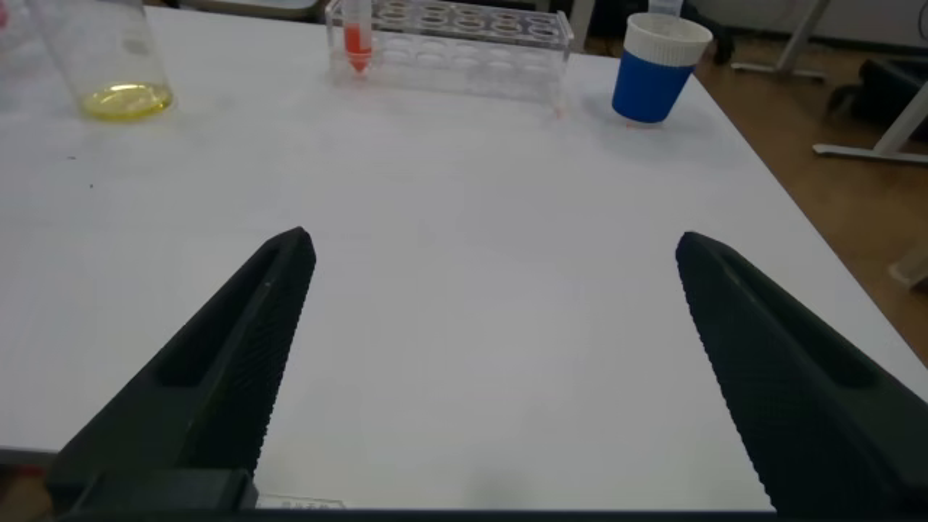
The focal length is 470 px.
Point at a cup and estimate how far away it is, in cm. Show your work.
Location: (669, 41)
Endpoints: (621, 62), (689, 75)
Span in the image = sqrt((689 - 621)^2 + (75 - 62)^2) = 69 px
Actual span: about 6.4 cm
Distance = focal length * actual span / span in the image = 470 * 6.4 / 69 = 43.6 cm
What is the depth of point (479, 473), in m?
0.221
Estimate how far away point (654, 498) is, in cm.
22.0
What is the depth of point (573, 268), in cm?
32.6
